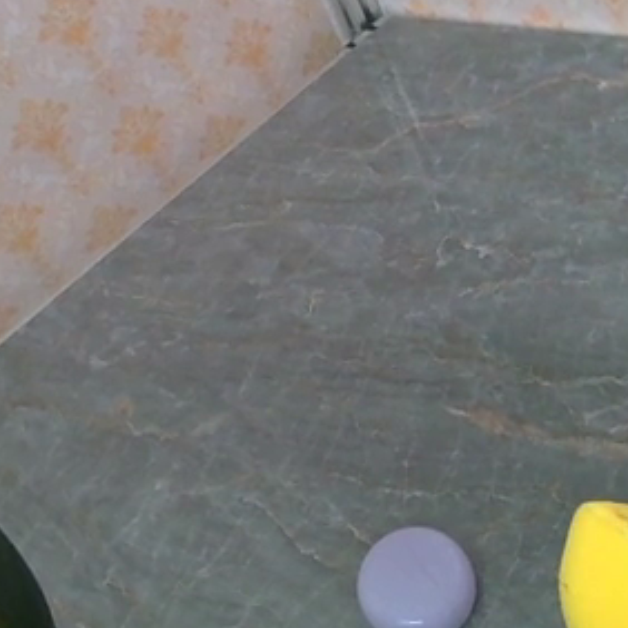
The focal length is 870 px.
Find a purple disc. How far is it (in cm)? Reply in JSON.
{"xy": [415, 573], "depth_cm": 36.0}
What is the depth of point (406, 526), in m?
0.40
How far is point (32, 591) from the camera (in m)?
0.11
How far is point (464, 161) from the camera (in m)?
0.59
